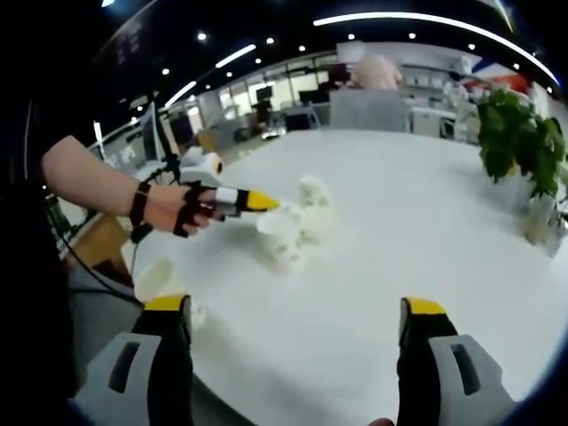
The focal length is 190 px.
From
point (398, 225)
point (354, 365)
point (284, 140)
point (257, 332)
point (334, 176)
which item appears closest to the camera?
point (354, 365)

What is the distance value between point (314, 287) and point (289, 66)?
5969mm

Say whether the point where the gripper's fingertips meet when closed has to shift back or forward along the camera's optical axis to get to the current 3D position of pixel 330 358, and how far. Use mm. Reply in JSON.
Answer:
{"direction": "forward", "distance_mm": 36}

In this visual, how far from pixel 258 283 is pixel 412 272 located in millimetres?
235

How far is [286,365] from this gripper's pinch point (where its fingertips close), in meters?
0.123

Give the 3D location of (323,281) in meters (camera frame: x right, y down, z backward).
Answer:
(0.044, 0.094, -0.257)

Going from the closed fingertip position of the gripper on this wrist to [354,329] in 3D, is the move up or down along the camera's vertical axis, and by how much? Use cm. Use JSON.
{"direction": "down", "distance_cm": 8.1}

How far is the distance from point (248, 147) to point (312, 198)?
14.935 ft

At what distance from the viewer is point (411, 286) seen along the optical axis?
21.3 cm

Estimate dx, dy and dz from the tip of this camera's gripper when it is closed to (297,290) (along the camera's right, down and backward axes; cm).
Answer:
(-0.5, 5.0, -12.5)

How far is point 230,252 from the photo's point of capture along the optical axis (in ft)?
1.135

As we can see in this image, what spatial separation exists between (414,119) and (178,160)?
9.092 ft

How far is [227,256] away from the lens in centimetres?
33.9

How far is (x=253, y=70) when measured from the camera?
173.63 inches

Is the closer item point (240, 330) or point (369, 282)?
point (240, 330)

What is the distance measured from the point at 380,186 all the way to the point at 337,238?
8.38 inches

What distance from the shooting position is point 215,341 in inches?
7.82

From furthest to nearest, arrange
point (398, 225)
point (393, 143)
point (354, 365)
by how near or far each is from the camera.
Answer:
point (393, 143) > point (398, 225) > point (354, 365)

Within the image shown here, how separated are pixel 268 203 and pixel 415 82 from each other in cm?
499.6

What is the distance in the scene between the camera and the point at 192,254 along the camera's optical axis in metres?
0.360

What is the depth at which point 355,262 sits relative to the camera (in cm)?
27.3

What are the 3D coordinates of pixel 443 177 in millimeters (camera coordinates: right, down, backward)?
(446, -113, -421)

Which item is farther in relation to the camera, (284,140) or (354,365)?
(284,140)

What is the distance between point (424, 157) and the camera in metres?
0.553

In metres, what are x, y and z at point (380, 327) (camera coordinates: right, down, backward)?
(0.105, 0.135, -0.180)

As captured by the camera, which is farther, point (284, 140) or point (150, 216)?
point (284, 140)

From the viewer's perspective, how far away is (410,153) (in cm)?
59.6
